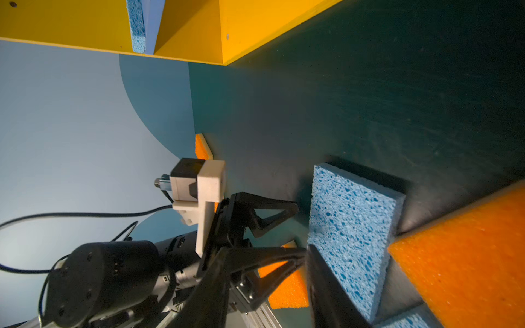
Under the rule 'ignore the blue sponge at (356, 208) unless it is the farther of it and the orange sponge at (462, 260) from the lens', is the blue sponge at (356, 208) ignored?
no

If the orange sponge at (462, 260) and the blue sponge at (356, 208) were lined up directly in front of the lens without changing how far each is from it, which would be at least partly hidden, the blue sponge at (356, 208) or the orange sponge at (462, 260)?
the blue sponge

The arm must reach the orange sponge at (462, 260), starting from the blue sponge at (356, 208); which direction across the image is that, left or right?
right

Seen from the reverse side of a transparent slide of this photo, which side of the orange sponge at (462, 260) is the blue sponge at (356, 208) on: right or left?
right

